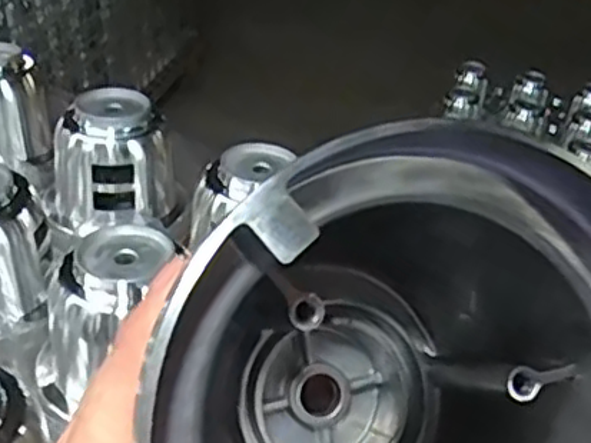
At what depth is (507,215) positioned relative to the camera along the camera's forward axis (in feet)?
0.452

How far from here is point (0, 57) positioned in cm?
54.4

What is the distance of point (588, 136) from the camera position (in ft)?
4.740

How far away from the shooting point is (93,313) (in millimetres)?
354

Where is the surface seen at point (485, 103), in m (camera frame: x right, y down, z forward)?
(0.381, -0.237, 1.619)

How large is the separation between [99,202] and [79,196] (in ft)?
0.042

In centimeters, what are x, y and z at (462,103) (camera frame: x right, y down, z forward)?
(31.6, -22.3, 152.6)

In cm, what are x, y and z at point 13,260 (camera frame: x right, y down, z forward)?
(-14.8, 2.1, 42.1)

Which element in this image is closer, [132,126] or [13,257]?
[13,257]

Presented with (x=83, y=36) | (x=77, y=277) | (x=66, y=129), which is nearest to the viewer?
(x=77, y=277)

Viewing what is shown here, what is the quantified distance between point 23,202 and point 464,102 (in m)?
1.211

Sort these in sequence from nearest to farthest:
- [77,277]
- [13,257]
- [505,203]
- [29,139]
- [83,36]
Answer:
[505,203] < [77,277] < [13,257] < [29,139] < [83,36]

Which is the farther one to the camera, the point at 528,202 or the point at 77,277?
the point at 77,277

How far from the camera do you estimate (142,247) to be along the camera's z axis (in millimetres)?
375

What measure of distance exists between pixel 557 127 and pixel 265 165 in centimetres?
126.0

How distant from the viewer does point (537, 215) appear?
0.138m

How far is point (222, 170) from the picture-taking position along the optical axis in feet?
1.440

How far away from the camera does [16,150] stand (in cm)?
55.7

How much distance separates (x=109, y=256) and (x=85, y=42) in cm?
190.9

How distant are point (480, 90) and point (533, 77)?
111 millimetres

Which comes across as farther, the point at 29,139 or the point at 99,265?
the point at 29,139

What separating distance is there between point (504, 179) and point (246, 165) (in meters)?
0.318

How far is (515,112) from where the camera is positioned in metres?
1.528
